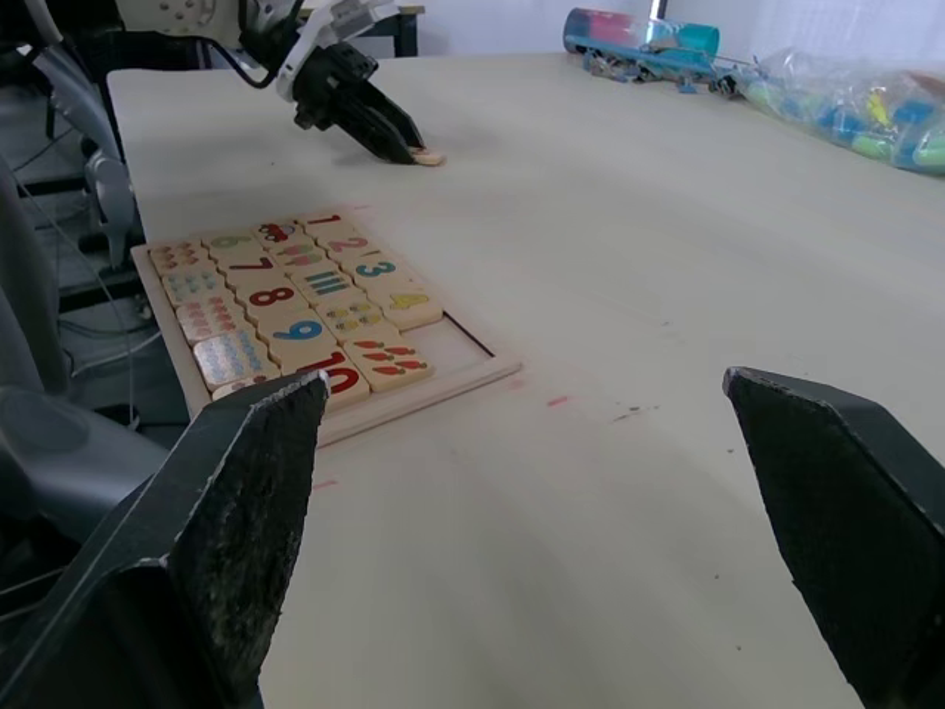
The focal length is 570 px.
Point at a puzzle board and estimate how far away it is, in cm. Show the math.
Pixel: (273, 299)
Edges: (174, 366), (421, 276)
Size in the image = √((421 − 174)² + (366 − 276)²) = 263 px
True size ≈ 13.3 cm
Distance = focal length × true size / size in the image = 570 × 13.3 / 263 = 28.8 cm
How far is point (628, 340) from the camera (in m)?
0.283
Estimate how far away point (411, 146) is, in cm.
48.3
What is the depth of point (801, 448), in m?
0.081
